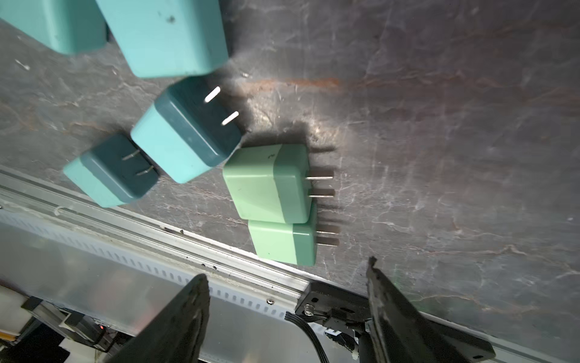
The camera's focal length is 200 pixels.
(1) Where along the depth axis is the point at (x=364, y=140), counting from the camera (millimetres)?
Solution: 114
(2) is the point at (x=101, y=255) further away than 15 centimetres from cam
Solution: Yes.
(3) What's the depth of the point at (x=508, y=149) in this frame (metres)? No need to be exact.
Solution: 0.10
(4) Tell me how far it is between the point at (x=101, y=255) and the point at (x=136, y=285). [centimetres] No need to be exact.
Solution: 7
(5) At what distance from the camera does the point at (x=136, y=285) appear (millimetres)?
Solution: 312
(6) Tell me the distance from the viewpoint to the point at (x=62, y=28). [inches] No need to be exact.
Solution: 4
